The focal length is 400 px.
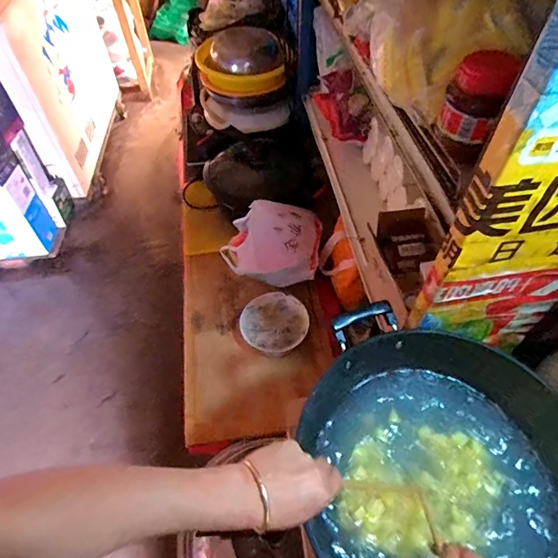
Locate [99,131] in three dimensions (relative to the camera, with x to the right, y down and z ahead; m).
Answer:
(-1.018, -0.836, 2.276)

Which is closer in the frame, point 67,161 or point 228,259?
point 228,259

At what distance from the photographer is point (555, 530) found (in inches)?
20.26

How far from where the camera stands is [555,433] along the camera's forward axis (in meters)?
0.584

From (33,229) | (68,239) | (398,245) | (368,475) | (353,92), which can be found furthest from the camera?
(68,239)

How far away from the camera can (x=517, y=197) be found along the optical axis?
15.92 inches

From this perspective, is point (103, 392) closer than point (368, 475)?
No

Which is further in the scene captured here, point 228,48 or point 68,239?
point 68,239

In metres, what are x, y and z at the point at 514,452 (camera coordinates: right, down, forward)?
(0.338, 0.249, 0.575)

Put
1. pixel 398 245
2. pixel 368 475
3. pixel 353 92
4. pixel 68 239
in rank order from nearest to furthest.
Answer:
pixel 368 475 → pixel 398 245 → pixel 353 92 → pixel 68 239

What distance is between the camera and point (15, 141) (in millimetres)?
1710

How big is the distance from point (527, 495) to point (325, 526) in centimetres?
27.9

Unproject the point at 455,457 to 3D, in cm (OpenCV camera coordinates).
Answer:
(25.2, 25.4, 57.1)

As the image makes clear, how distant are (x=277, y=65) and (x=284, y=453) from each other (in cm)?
138.7

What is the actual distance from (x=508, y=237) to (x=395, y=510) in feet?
1.236

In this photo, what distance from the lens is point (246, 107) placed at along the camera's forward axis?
5.099 ft

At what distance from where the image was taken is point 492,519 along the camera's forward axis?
1.718 feet

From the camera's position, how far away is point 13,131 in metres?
1.683

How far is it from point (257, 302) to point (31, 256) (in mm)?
1575

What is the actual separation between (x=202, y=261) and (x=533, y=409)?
0.932 metres

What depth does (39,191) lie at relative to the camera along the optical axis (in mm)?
1958

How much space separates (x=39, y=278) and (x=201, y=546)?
176.5cm

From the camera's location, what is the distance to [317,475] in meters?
0.402
